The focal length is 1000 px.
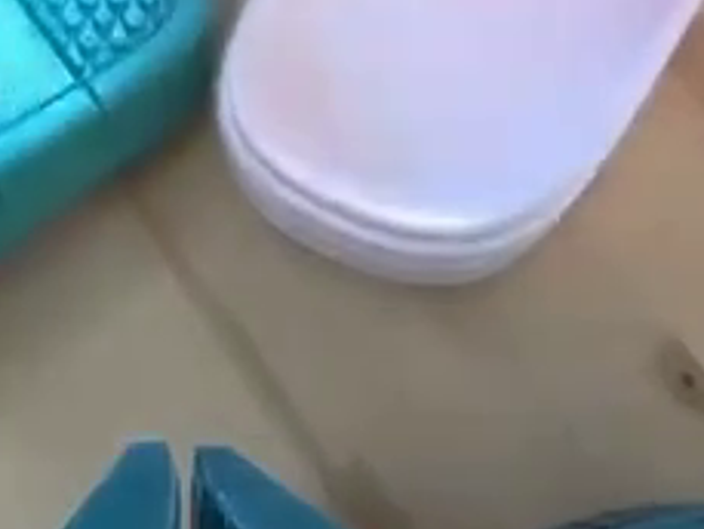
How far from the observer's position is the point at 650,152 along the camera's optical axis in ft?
0.747

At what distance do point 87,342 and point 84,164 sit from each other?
4.2 cm

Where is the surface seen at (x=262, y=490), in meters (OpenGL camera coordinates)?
(-0.008, -0.021, -0.092)

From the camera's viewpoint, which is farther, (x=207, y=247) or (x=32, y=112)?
(x=207, y=247)

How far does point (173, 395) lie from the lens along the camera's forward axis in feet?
0.710

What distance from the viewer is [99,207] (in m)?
0.229

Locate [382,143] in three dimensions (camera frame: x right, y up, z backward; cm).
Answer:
(0.5, 2.4, -20.7)

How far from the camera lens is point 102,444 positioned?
0.701 feet

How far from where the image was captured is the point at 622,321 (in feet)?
0.716

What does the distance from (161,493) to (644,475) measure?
5.63 inches

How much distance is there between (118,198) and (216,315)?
37 millimetres

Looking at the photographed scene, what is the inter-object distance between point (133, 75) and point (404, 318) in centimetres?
7.6

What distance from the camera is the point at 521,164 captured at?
0.207 m

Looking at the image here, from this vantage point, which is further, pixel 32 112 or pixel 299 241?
pixel 299 241

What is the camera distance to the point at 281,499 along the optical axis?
91mm

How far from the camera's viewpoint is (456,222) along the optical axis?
0.206m

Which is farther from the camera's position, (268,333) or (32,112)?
(268,333)

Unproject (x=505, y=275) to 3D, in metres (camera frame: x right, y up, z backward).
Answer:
(0.030, -0.003, -0.222)

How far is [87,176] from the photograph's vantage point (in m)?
0.209

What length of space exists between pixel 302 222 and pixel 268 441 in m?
0.047

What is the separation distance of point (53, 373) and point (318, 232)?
0.220 feet
